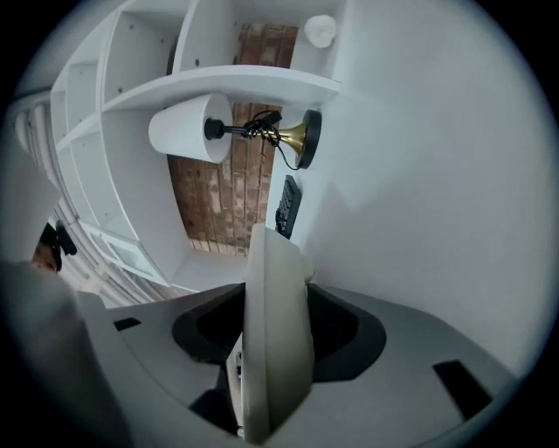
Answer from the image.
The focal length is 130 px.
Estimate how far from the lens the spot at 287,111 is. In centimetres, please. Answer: 31.4
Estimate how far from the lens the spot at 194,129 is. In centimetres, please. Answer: 19.5
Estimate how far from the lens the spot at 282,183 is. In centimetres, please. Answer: 42.3
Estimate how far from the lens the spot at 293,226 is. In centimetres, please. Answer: 35.0
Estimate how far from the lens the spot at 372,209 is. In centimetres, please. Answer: 9.0
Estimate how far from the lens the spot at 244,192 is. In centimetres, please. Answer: 56.3
